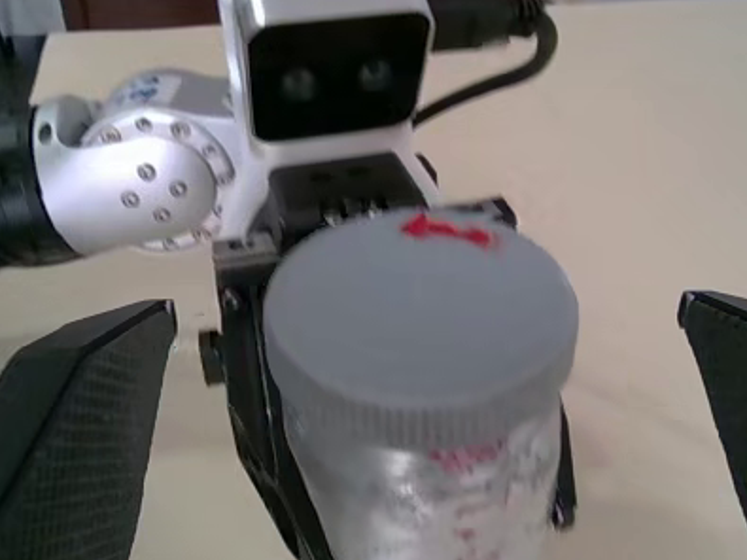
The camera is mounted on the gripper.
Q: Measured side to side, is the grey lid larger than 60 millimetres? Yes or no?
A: no
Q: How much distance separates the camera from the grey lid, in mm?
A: 104 millimetres
